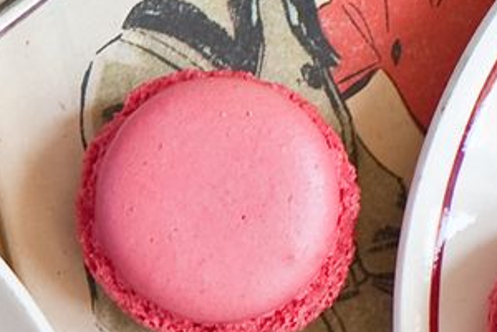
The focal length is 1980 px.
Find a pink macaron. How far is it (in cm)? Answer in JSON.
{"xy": [219, 209], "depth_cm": 31.0}
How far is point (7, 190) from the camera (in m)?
0.325
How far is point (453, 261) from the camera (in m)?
0.317
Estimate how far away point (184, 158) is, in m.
0.310
